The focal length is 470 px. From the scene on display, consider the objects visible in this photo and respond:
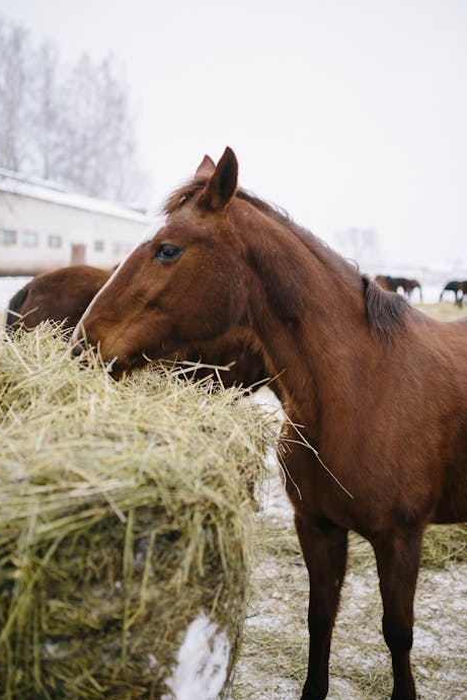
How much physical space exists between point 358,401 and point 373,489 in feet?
1.17

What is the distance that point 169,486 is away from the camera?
46.4 inches

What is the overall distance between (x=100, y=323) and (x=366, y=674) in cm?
236

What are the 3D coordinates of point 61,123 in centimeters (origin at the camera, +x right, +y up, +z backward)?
(-1204, 1588, -3302)

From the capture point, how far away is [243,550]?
1297mm

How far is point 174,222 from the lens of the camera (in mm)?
1983

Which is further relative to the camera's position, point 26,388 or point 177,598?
point 26,388

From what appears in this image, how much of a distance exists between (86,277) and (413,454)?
157 inches

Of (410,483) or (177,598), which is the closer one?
(177,598)

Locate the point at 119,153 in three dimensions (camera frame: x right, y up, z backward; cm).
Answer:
(-882, 1516, -3635)

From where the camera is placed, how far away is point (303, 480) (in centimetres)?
208

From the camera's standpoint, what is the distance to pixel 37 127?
32261 mm

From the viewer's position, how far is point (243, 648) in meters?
2.78

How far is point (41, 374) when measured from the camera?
1.72m

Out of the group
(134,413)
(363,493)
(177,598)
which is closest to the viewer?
(177,598)

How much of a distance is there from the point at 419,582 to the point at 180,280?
2935mm

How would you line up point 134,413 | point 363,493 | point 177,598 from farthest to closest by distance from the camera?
1. point 363,493
2. point 134,413
3. point 177,598

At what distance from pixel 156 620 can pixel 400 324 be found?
1604 mm

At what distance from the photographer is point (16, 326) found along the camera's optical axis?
494 centimetres

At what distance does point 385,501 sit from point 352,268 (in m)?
1.05

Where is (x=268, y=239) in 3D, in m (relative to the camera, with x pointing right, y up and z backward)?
(0.15, 0.47, -2.01)

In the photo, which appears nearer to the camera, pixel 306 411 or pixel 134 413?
pixel 134 413

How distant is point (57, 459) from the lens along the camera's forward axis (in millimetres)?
1150
